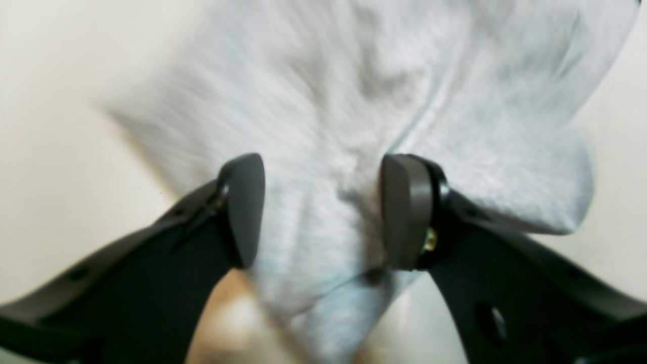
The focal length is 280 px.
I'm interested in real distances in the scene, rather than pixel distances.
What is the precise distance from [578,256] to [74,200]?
0.868 feet

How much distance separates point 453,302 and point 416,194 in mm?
34

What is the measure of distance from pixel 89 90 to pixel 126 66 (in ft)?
0.09

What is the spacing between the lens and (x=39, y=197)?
0.16 meters

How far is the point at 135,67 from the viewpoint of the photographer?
0.14m

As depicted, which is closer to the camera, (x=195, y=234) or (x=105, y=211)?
(x=195, y=234)

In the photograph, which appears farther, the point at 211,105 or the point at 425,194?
the point at 211,105

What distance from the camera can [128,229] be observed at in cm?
15.0

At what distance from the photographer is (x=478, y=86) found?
0.13 metres

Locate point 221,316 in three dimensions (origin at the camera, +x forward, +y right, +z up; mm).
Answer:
(142, -55, -68)

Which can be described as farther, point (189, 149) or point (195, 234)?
point (189, 149)

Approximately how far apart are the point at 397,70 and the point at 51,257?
22.1 centimetres

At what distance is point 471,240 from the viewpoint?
72 millimetres

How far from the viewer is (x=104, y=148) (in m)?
0.15

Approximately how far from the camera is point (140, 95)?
13.9 centimetres

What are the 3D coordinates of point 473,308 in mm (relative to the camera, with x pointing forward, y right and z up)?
(74, 39, -33)

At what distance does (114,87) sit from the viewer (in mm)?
142
